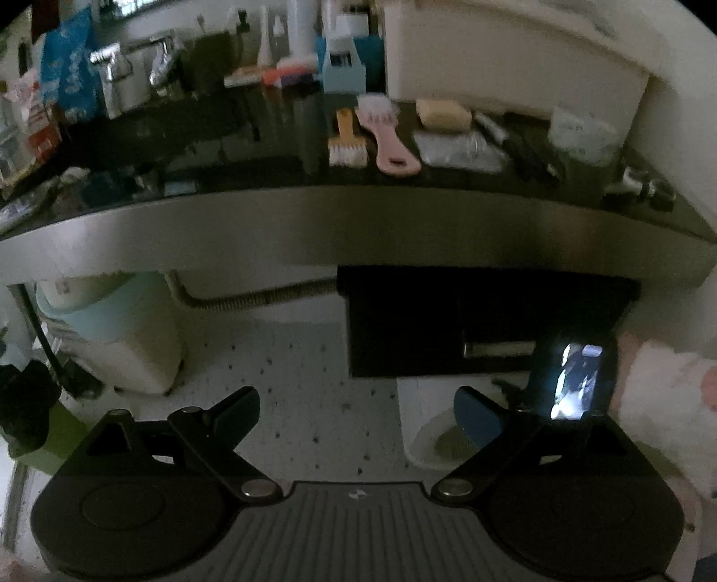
[request] I'd like to know the distance between the flexible hose seen at [250, 297] and the dark countertop seen at [358, 215]. In centimeters, please.
[reply] About 52.2 cm apart.
[request] I'd like the distance from the camera to the surface at [629, 224]. In centimeters, please.
[reply] Looks like 20.6 cm.
[request] Looking at this photo, what's the depth of the soap bar seen at [443, 114]? In centimeters, please.
[reply] It's roughly 26.0 cm from the lens.
[request] camera to the surface at [439, 200] distance pls
In centimeters, please.
[reply] 20.4 cm or so.
